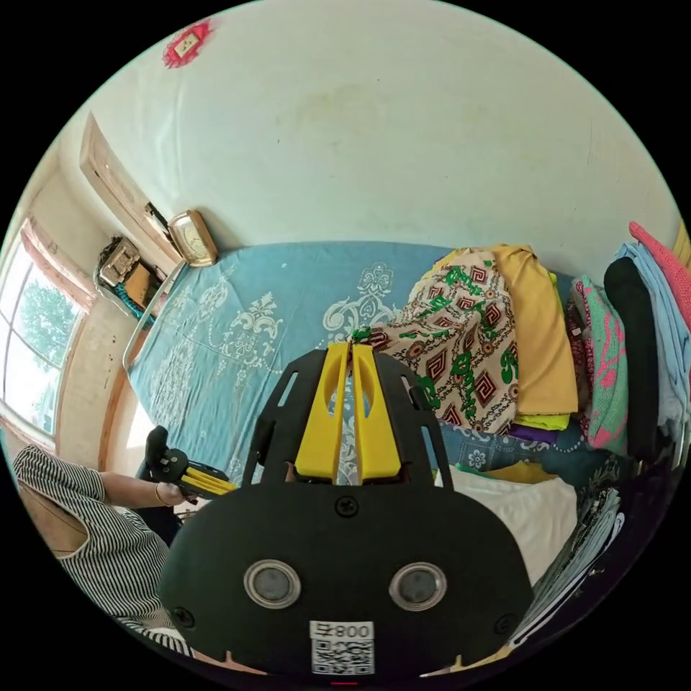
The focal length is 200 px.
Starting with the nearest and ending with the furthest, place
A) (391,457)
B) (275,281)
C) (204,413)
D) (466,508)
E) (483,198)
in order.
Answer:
(466,508), (391,457), (483,198), (204,413), (275,281)

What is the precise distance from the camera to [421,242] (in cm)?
64.2

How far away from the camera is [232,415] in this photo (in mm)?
557

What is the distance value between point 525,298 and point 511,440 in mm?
313

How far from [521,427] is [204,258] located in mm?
1643

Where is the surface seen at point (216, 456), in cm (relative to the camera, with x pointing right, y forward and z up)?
(-42.0, 50.6, -33.4)

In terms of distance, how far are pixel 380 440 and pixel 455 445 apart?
416 mm

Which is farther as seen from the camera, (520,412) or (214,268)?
(214,268)

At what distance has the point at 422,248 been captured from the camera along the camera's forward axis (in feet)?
2.083

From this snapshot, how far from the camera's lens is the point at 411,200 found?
1.695ft

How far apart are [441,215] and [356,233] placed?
33.0cm

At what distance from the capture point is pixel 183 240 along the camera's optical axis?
0.952m

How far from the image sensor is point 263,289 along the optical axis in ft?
2.486

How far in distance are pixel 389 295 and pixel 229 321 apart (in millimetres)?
641

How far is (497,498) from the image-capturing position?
0.198m

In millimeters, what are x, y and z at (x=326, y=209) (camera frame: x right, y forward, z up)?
(-84, 650, 532)

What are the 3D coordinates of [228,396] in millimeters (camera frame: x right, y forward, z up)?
(-400, 593, -150)

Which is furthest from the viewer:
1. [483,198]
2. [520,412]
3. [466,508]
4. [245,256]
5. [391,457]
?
[245,256]

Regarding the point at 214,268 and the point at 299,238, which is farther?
the point at 214,268

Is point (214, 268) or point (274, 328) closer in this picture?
point (274, 328)

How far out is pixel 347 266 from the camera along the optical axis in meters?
0.679

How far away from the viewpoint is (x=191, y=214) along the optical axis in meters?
0.758

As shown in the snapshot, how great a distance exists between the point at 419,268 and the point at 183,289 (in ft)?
4.630
